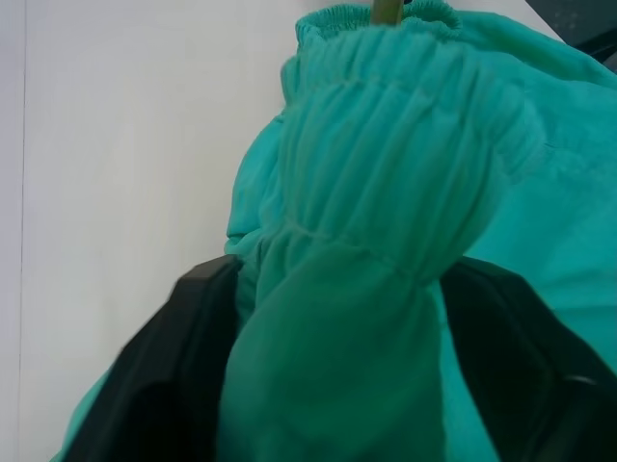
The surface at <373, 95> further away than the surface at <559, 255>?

No.

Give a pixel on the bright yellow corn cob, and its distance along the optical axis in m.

No bright yellow corn cob in this image.

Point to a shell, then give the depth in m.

Shell not found.

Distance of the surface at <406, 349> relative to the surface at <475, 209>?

Roughly 0.030 metres.

